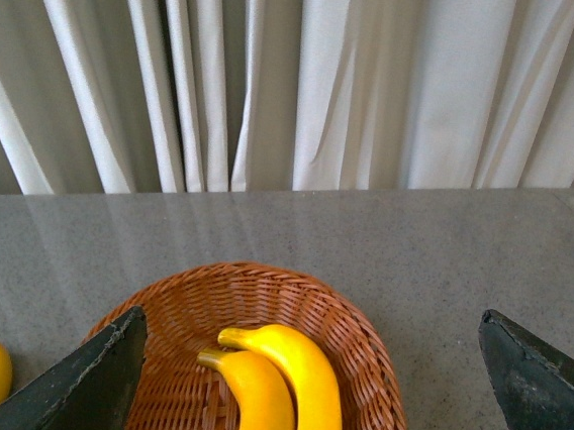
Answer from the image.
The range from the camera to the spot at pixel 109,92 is 23.0 inches.
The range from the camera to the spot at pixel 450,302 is 16.8 inches.
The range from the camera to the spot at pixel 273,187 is 26.1 inches.
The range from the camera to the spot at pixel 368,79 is 21.6 inches.
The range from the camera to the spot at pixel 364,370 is 11.7 inches.
